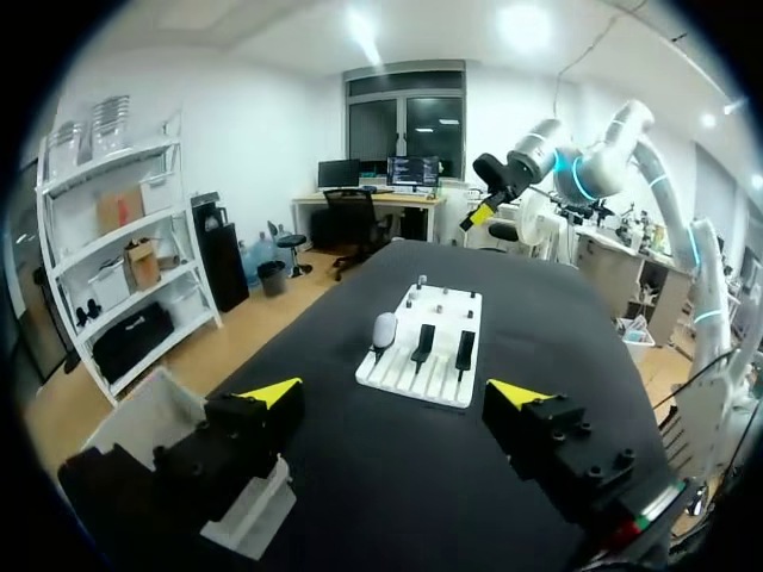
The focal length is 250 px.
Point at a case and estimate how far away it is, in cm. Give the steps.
Pixel: (382, 330)
Edges: (381, 350), (387, 312)
Size in pixels = sqrt((387 - 381)^2 + (350 - 312)^2) = 38 px
Actual size: about 5.4 cm
Depth = focal length * actual size / size in pixels = 250 * 5.4 / 38 = 35.5 cm
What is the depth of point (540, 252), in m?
1.291
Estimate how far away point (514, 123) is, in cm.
214.8
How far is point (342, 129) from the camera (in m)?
2.998
